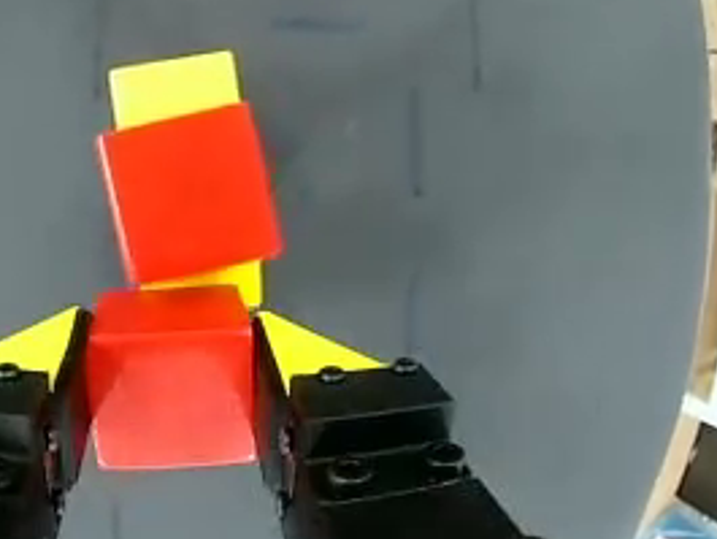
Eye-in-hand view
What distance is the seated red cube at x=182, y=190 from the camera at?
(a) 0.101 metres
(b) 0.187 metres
a
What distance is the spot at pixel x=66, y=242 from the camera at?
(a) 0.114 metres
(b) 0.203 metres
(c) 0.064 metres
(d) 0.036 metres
b
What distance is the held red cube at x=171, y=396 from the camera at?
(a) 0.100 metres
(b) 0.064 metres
a
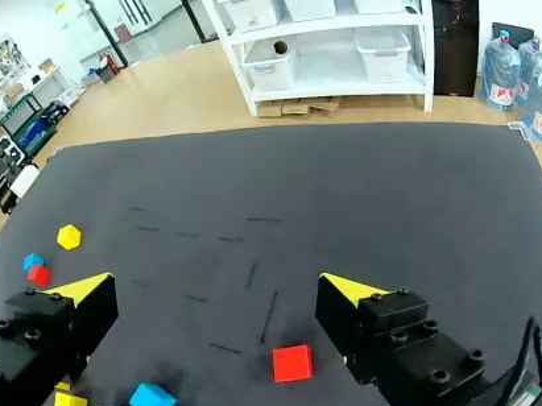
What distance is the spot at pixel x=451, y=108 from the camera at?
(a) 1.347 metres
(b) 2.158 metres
a
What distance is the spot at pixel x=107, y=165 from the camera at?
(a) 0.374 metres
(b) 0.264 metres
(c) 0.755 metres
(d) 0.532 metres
d
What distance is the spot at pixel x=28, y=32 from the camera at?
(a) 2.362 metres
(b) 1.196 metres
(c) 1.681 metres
a
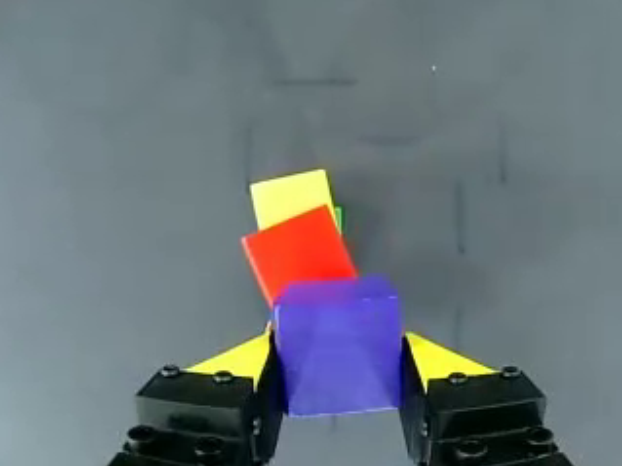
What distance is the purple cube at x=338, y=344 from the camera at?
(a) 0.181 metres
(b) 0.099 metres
b
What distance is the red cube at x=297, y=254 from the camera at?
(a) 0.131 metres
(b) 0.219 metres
a
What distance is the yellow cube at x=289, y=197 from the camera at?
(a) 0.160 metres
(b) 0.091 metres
a
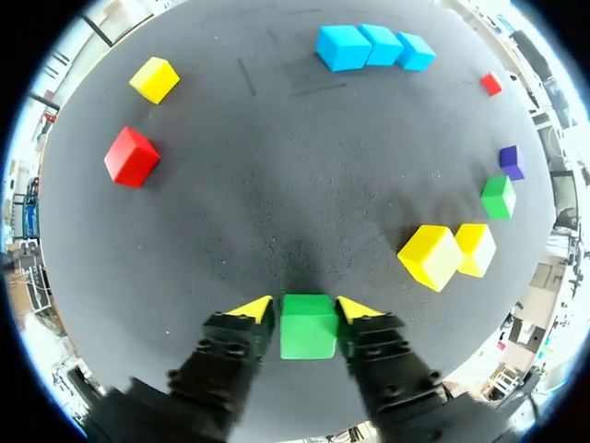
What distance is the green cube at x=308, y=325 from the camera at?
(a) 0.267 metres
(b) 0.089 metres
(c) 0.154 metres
b
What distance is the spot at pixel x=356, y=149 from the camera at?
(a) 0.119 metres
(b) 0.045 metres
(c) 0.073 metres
a
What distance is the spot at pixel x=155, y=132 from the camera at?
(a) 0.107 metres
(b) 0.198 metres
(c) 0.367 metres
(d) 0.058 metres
a
